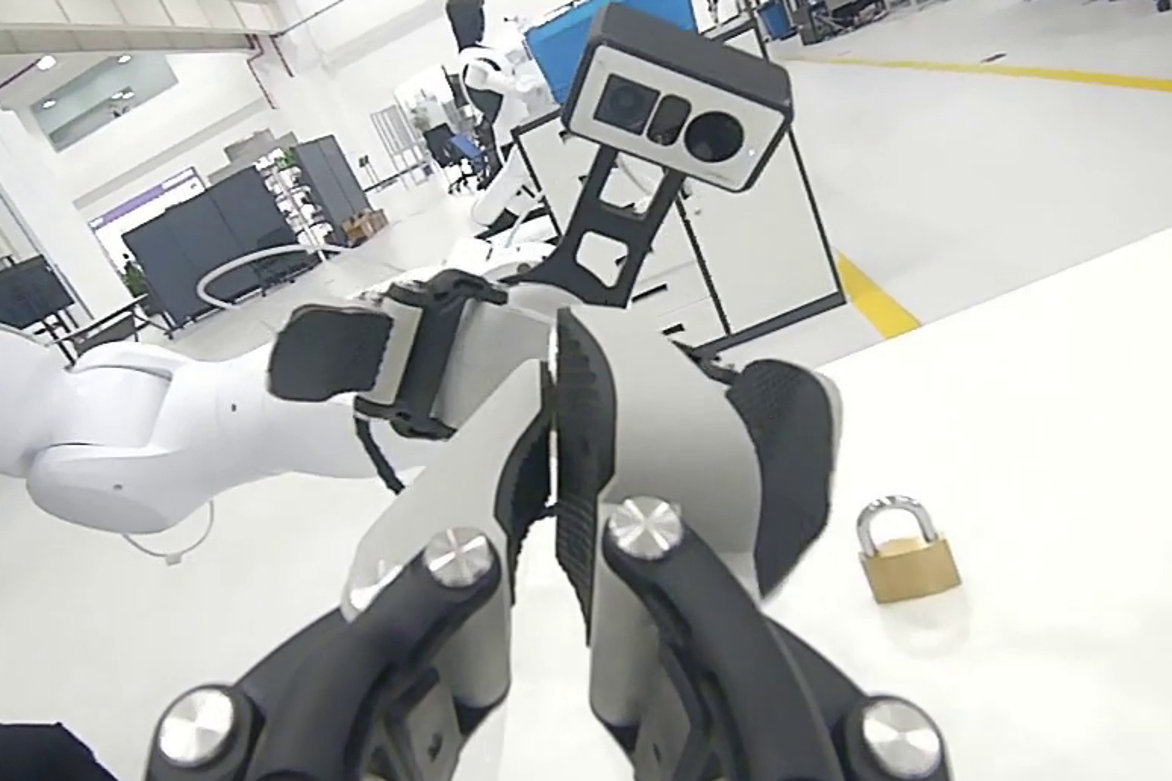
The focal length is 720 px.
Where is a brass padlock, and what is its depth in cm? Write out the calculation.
Location: (904, 568)
Opposite edges: (860, 562), (941, 535)
Apparent size = √((941 − 860)² + (562 − 535)²) = 85 px
True size ≈ 4.3 cm
Depth = focal length × true size / apparent size = 720 × 4.3 / 85 = 36.4 cm
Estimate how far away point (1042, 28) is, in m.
3.998
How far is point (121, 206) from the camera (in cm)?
641.0
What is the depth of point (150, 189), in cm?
642.4
